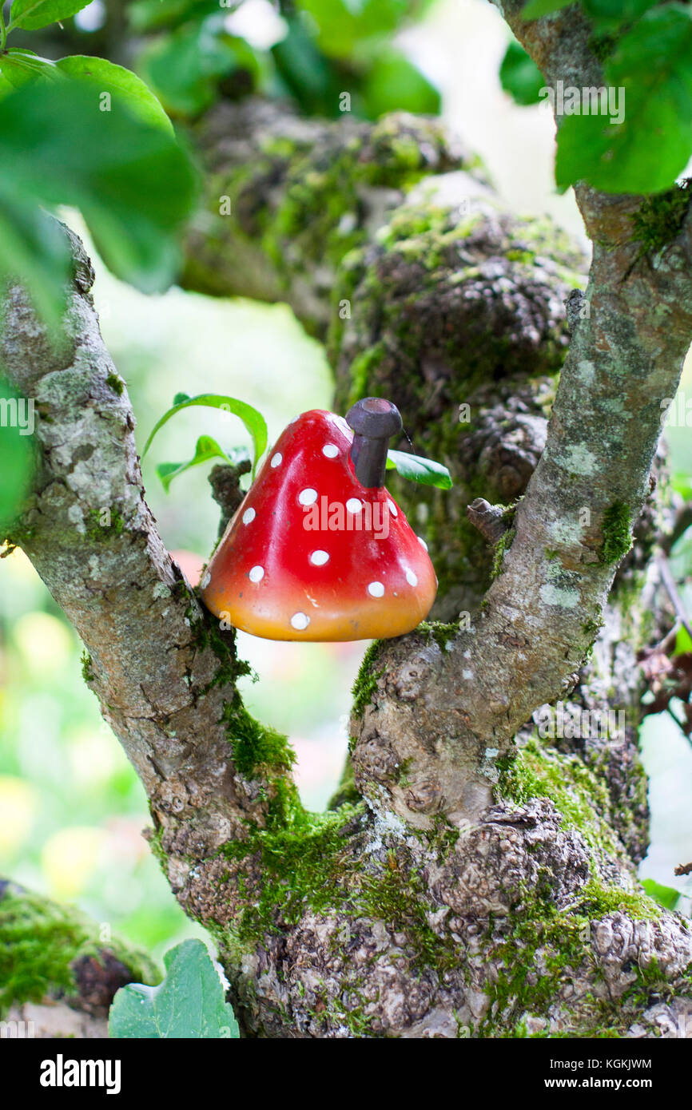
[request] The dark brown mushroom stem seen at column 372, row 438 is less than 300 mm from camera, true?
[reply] No
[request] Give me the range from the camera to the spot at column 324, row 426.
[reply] 465 mm
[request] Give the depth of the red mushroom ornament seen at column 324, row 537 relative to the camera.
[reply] 450 mm
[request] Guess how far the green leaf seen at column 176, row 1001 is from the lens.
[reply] 468 mm
